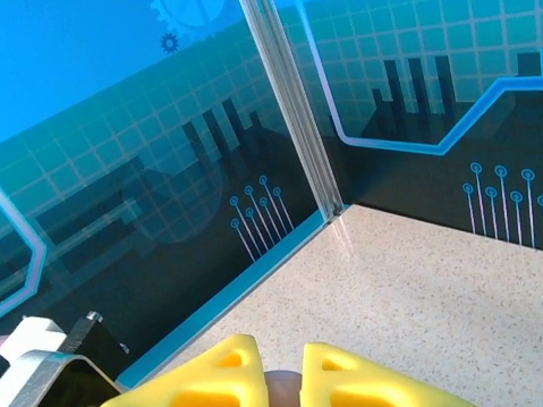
Is the distance from the camera to the point at (105, 222) greater than the distance to the earbud located at (280, 389)?
Options: No | Yes
Yes
Camera-to-point at (9, 322) range?
Options: 1.15 m | 3.71 m | 2.07 m | 0.64 m
0.64 m
If you measured from the camera, would the point at (251, 306) or the point at (498, 117) be closer?
Options: the point at (498, 117) | the point at (251, 306)
the point at (498, 117)
distance the earbud located at (280, 389) and the point at (378, 168)
Options: 2.34 m | 1.33 m | 4.11 m | 0.75 m
0.75 m
For the log: distance between the point at (9, 322) and the point at (425, 194)?
Options: 1.01 m | 0.68 m
0.68 m
